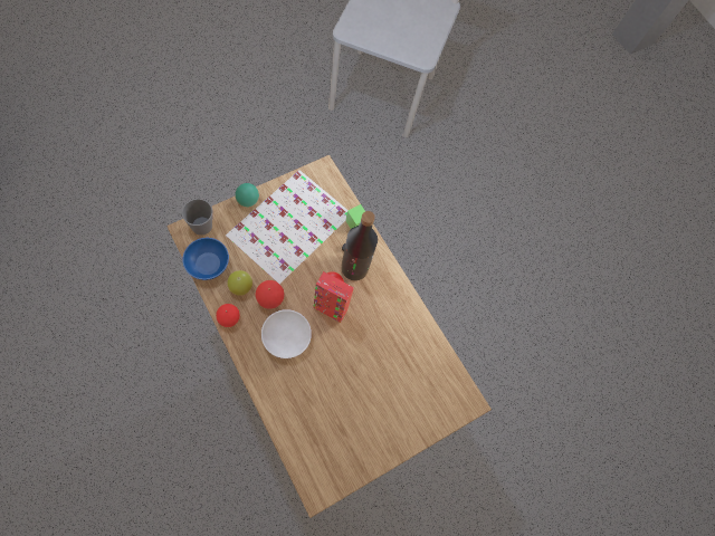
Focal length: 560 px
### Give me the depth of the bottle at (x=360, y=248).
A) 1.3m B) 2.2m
A

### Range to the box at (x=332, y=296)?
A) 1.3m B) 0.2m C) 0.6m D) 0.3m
A

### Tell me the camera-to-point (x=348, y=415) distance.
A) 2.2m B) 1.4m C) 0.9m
B

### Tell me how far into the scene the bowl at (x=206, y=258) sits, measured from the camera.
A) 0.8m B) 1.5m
B

